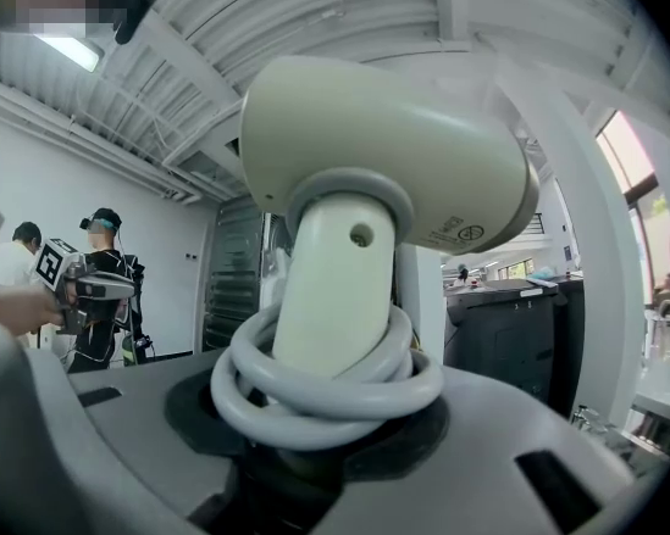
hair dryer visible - Yes.
